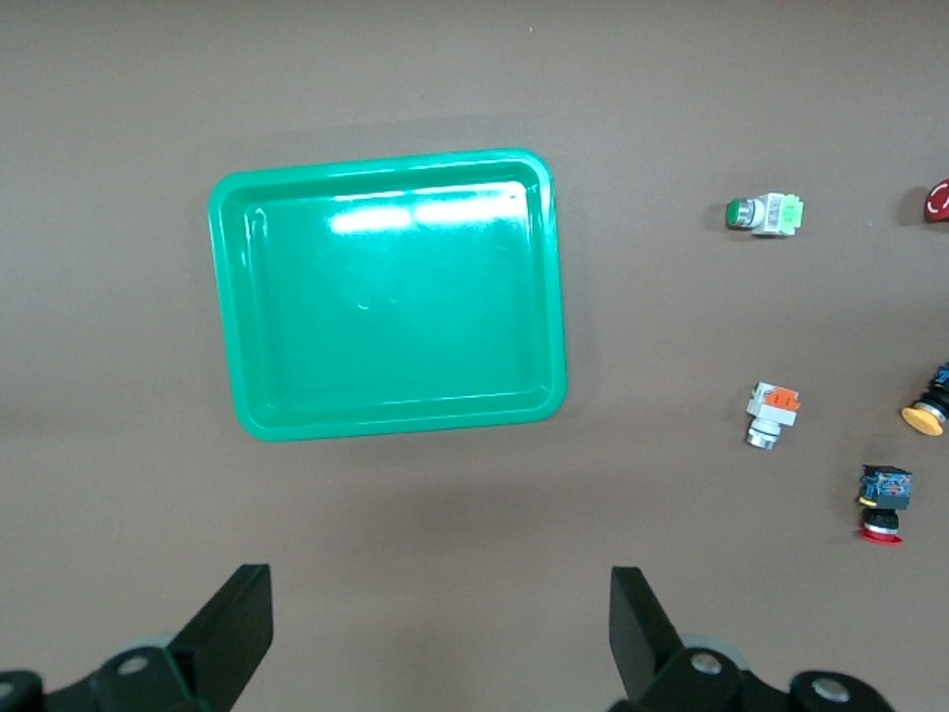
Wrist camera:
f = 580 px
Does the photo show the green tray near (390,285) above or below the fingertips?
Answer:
above
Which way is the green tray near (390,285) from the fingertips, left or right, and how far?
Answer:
8.0 cm to the left
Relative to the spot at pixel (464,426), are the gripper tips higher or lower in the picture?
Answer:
lower
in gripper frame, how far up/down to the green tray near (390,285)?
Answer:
10.3 cm up
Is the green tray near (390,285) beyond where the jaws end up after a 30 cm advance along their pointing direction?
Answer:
yes
